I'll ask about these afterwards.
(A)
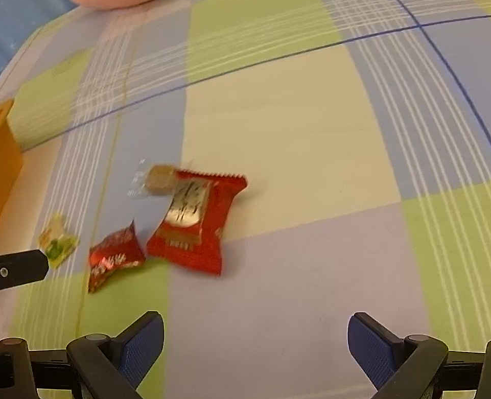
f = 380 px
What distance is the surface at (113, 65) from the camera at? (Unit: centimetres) 42.0 centimeters
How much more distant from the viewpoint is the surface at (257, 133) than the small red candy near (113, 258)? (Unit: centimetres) 4.0 centimeters
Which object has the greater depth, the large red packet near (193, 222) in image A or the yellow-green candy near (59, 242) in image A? The yellow-green candy
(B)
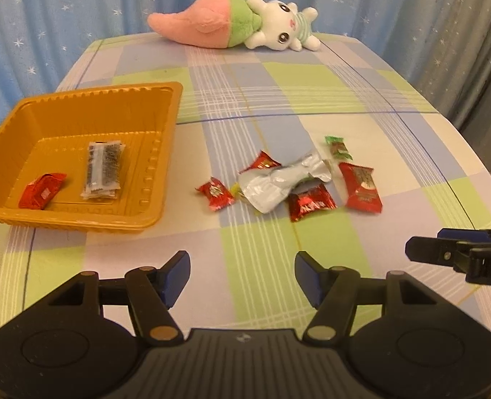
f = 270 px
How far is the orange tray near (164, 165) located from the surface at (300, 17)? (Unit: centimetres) 52.4 centimeters
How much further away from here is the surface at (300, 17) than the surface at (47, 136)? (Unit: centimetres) 18.9 centimeters
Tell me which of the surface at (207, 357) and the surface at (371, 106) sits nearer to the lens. The surface at (207, 357)
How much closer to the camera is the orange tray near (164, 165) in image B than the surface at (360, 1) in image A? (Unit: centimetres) 10.8 centimeters
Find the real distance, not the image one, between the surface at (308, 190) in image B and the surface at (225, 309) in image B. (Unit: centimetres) 15.5 centimeters
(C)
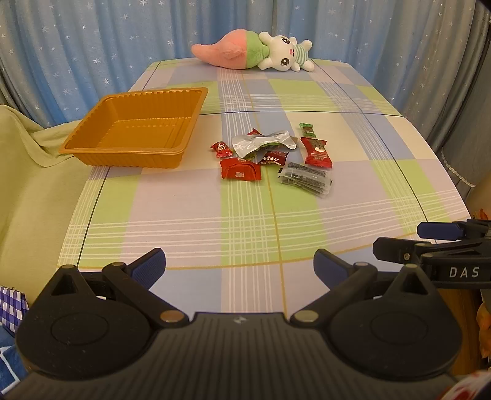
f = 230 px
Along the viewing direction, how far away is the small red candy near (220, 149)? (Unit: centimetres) 39.7 centimeters
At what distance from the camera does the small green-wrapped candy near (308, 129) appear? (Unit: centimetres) 44.0 centimeters
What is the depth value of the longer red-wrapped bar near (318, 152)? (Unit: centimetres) 37.6 centimeters
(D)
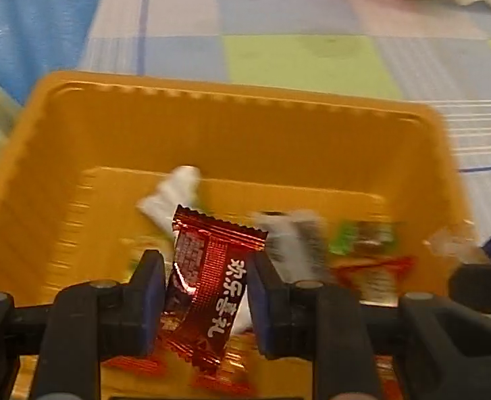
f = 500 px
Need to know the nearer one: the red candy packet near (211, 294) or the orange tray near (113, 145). The red candy packet
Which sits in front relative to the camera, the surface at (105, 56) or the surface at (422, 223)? The surface at (422, 223)
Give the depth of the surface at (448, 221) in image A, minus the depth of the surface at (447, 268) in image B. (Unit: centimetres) -6.6 centimeters
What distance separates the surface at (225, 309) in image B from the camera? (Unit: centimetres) 22.5 centimeters
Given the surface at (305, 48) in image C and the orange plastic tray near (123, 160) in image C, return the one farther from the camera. The surface at (305, 48) in image C
